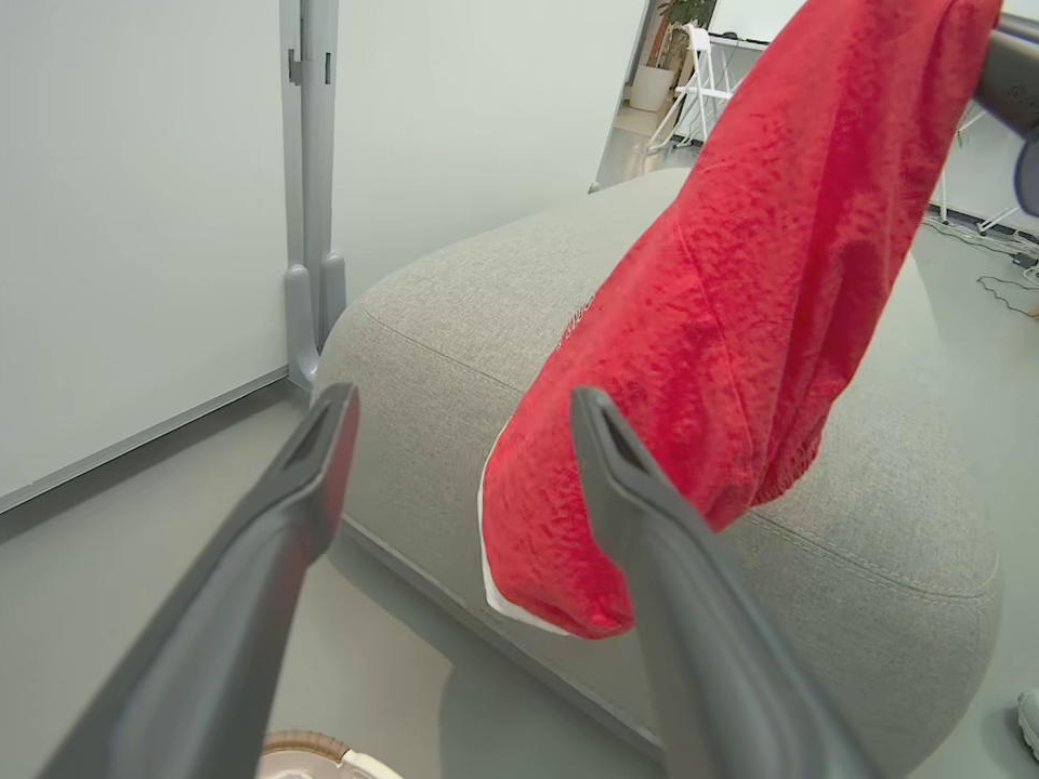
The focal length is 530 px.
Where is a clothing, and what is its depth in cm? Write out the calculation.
Position in the image: (720, 333)
Endpoints: (647, 230), (855, 367)
Size in pixels = √((855 − 647)² + (367 − 230)²) = 249 px
Real size ≈ 10.1 cm
Depth = focal length × real size / size in pixels = 530 × 10.1 / 249 = 21.5 cm
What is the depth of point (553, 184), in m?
1.304
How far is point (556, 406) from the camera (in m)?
0.256
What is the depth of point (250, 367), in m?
0.755
